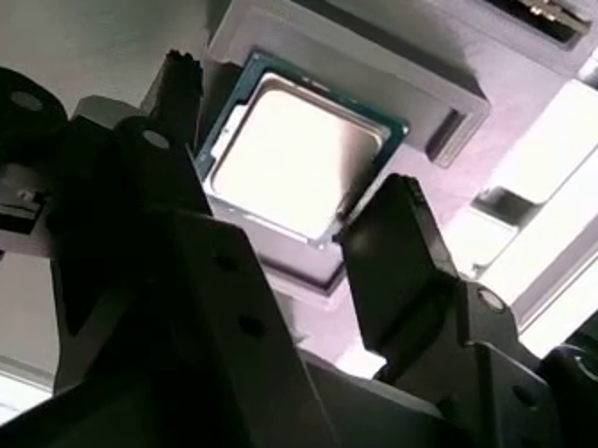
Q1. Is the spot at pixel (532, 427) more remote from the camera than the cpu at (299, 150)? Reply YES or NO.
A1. NO

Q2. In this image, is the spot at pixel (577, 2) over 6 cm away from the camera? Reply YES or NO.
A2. YES

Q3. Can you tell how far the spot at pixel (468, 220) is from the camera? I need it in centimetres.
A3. 18.8

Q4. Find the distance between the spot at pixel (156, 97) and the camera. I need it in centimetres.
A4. 12.7

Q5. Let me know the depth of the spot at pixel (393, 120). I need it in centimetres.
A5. 15.0

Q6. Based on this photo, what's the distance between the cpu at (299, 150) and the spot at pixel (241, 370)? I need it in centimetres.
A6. 8.3

